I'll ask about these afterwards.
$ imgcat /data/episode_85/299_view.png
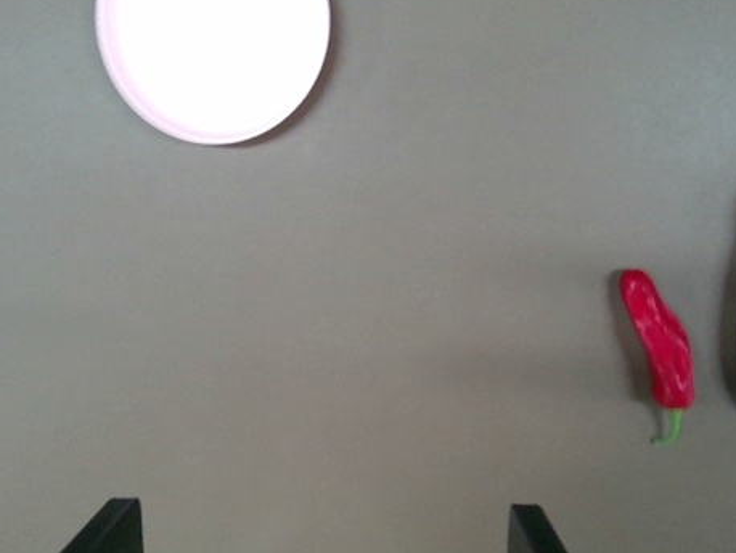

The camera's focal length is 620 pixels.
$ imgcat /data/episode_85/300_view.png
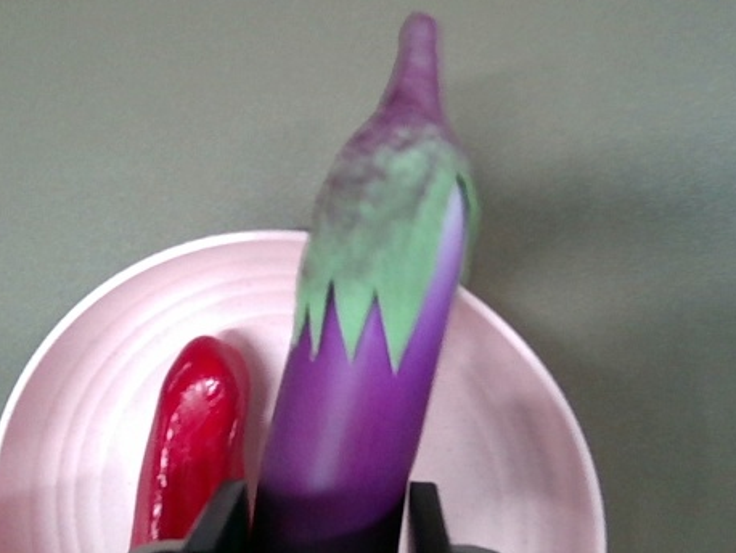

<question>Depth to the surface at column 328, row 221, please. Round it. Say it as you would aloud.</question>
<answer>thirteen centimetres</answer>
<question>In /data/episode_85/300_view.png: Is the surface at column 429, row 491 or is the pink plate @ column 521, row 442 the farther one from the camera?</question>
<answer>the pink plate @ column 521, row 442</answer>
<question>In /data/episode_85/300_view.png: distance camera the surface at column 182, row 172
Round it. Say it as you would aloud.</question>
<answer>twenty-two centimetres</answer>
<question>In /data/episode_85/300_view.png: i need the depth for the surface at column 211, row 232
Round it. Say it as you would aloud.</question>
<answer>twenty-two centimetres</answer>
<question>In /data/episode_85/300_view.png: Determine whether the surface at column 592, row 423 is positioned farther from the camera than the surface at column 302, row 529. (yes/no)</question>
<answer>yes</answer>
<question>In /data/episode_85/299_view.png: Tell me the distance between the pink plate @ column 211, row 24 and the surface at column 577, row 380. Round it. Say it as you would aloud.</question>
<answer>forty-six centimetres</answer>
